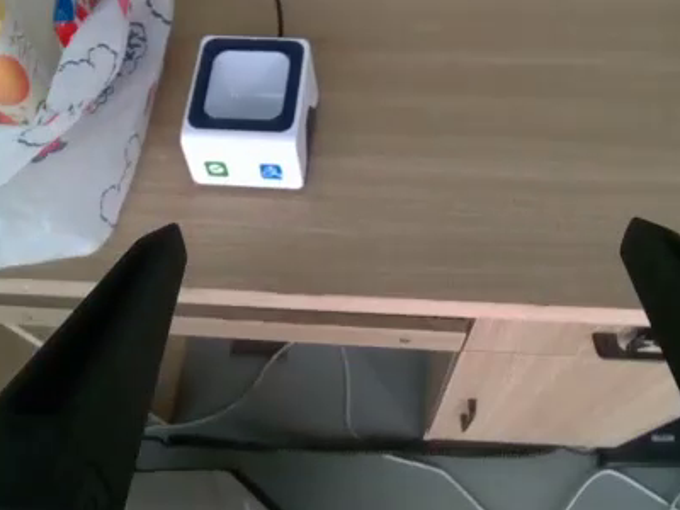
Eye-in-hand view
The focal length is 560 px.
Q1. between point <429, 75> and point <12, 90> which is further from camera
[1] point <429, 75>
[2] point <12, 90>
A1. 1

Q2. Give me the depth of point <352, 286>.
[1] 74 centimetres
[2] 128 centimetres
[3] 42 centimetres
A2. 3

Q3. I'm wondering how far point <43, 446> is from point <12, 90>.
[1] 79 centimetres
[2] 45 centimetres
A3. 2

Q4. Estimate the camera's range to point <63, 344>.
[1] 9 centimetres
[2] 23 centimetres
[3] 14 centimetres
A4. 1

